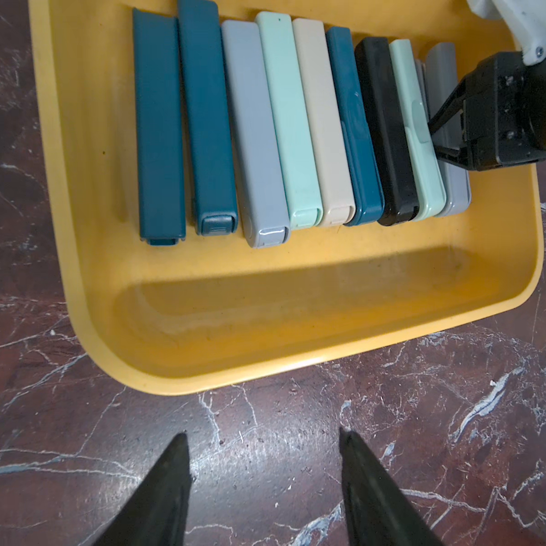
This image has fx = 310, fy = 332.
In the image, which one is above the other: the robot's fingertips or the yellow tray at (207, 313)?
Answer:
the yellow tray at (207, 313)
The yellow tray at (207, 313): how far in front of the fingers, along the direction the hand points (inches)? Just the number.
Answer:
4.9
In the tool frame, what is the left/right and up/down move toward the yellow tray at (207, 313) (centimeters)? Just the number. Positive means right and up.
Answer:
[-4.2, -3.8]
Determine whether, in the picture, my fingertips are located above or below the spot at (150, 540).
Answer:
above
